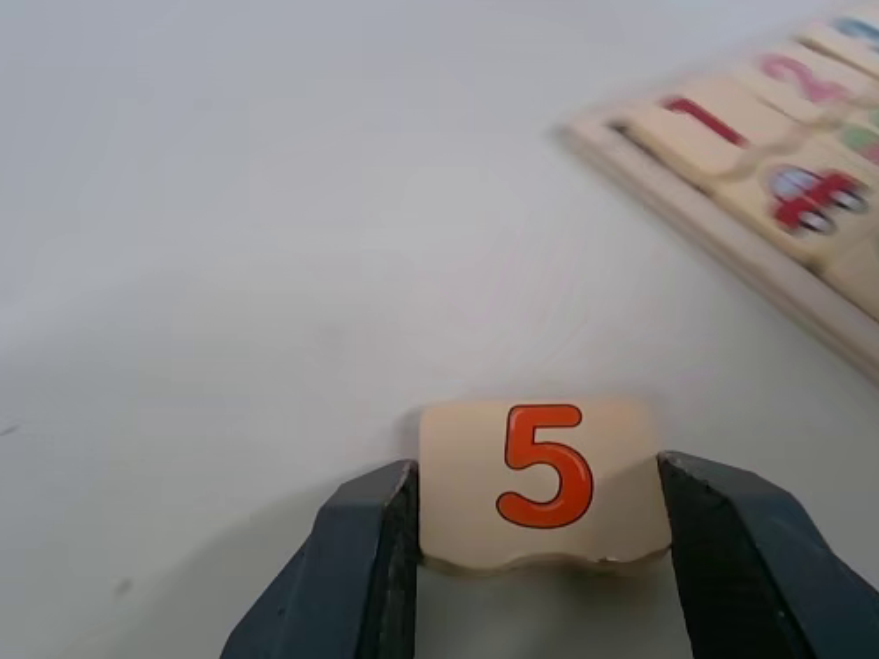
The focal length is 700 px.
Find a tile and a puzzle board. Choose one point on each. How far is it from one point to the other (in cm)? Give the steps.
Tile: at (528, 482), depth ≈ 9.9 cm
Puzzle board: at (851, 160), depth ≈ 15.7 cm
Gap in the image plane ≈ 10.3 cm
Depth gap = 15.7 − 9.9 = 5.8 cm
Distance = √(gap in the image plane² + depth gap²) = √(10.3² + 5.8²) = 11.8 cm
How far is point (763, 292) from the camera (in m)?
0.137
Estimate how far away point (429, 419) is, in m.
0.105
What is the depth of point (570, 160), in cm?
15.5
